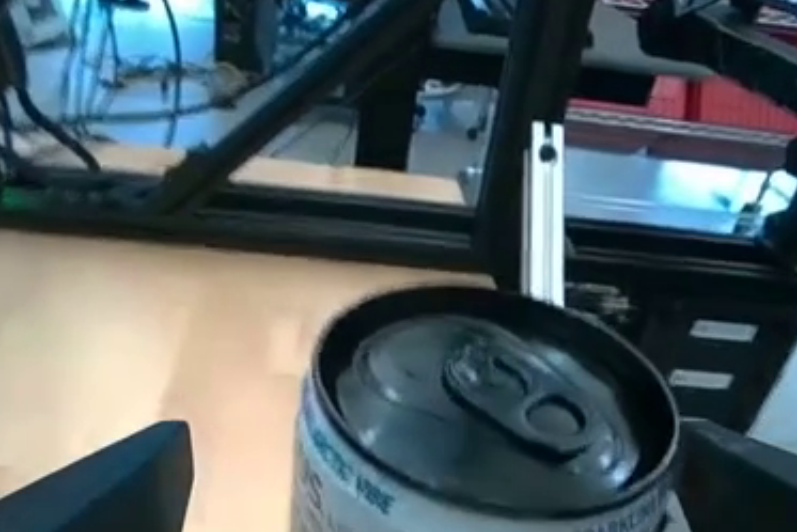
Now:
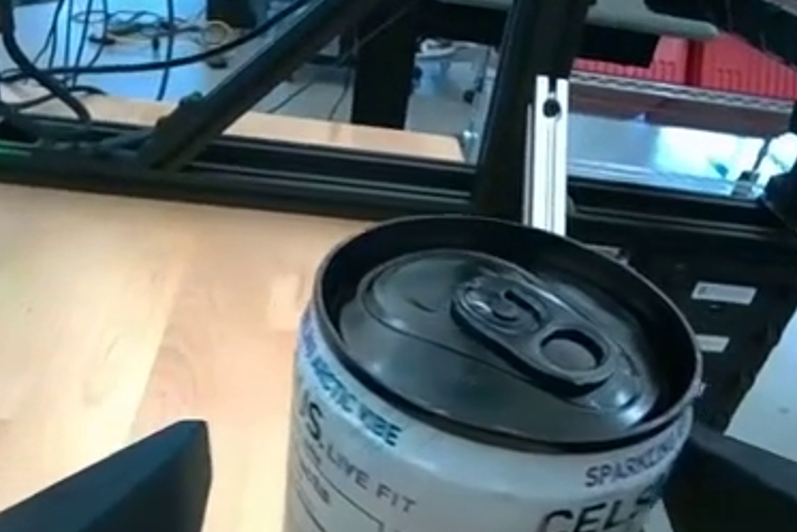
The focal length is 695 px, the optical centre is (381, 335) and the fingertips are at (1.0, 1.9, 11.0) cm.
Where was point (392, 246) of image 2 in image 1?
[386, 314]
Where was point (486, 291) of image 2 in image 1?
[475, 359]
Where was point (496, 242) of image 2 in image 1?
[486, 309]
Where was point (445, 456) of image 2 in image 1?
[436, 526]
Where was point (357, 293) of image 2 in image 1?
[353, 363]
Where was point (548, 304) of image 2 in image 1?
[534, 370]
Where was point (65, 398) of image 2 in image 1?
[72, 445]
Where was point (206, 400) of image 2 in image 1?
[209, 449]
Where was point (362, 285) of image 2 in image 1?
[357, 354]
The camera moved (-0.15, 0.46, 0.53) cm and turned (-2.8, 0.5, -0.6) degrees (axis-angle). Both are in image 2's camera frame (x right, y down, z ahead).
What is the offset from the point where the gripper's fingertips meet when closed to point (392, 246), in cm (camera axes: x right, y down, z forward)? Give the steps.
In image 1: (386, 314)
Lens distortion: small
Corrected for the turn = (386, 314) rotated by (2.8, -0.5, 0.6) degrees = (380, 280)
Shift in y = 280 - 246 = 34 px
Pixels from centre = 280 - 335 = -55 px
Depth = (focal length × move down - pixels from centre × move ahead) / shift = (695 × 0.46 - (-55) × 0.53) / 34 = (319.7 - (-29.15)) / 34 = 348.85 / 34 = 10.3 cm
Right of the camera = (x - centre x) × depth / focal length = (392 - 381) × 10.3 / 695 = 0.2 cm
Down from the camera = (y - centre y) × depth / focal length = (246 - 335) × 10.3 / 695 = -1.3 cm
Offset = (right, down, depth) - fingertips = (0.2, -1.3, 10.3) - (1.0, 1.9, 11.0) = (-0.8, -3.2, -0.7) cm
If I closed now, would that point be between the fingertips? no
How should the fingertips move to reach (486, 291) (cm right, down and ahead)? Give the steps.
In image 1: (475, 359)
Lens distortion: small
Corrected for the turn = (475, 359) rotated by (2.8, -0.5, 0.6) degrees = (469, 326)
Shift in y = 326 - 291 = 35 px
Pixels from centre = 326 - 335 = -9 px
Depth = (focal length × move down - pixels from centre × move ahead) / shift = (695 × 0.46 - (-9) × 0.53) / 35 = (319.7 - (-4.77)) / 35 = 324.47 / 35 = 9.3 cm
Right of the camera = (x - centre x) × depth / focal length = (486 - 381) × 9.3 / 695 = 1.4 cm
Down from the camera = (y - centre y) × depth / focal length = (291 - 335) × 9.3 / 695 = -0.6 cm
Offset = (right, down, depth) - fingertips = (1.4, -0.6, 9.3) - (1.0, 1.9, 11.0) = (0.4, -2.5, -1.7) cm
If I closed now, would that point be between the fingertips? no
